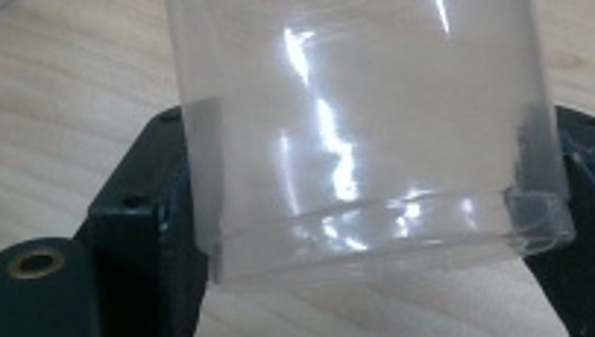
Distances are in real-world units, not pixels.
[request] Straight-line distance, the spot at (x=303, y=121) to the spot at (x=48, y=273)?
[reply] 3.2 cm
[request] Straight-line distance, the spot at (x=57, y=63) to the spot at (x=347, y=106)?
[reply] 16.4 cm
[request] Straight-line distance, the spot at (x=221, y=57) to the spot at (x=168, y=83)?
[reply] 13.8 cm
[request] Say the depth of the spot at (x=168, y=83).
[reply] 21.2 cm
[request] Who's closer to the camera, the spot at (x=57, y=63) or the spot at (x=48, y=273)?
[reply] the spot at (x=48, y=273)
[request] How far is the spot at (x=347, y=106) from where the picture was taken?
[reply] 7.4 cm
